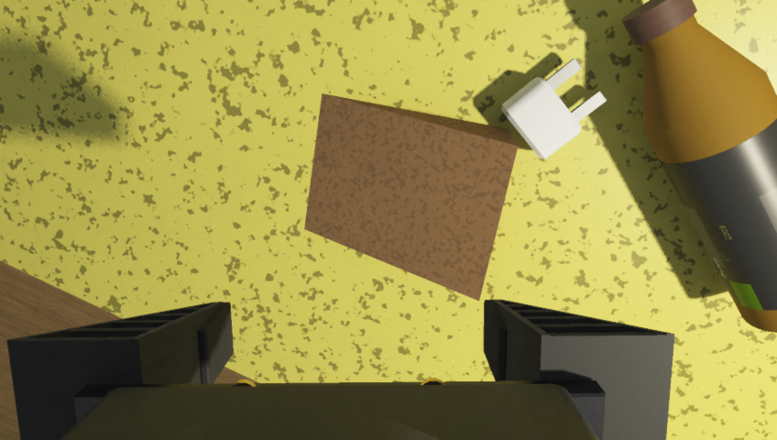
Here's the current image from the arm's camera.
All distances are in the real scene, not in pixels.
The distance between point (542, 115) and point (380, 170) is 9.2 centimetres.
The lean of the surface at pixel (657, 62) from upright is 34°.
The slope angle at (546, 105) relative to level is 0°.
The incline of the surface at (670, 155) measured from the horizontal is 66°.
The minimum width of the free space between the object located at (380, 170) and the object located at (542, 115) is 0.4 centimetres.
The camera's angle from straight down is 19°.
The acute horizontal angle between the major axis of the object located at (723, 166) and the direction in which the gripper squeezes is 58°.
